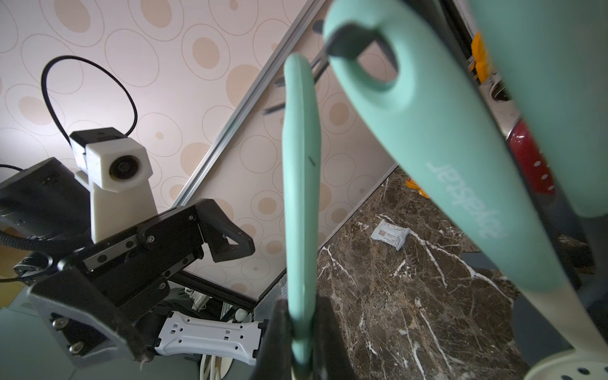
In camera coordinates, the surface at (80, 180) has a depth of 16.6 cm.
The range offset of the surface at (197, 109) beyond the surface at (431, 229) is 9.0 cm.
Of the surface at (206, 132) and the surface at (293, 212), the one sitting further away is the surface at (206, 132).
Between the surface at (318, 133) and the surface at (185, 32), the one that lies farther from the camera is the surface at (185, 32).
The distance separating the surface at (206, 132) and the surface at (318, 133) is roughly 56.8 cm.
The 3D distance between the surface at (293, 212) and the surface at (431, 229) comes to 46.1 cm.
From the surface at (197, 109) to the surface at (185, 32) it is 15.0 cm.
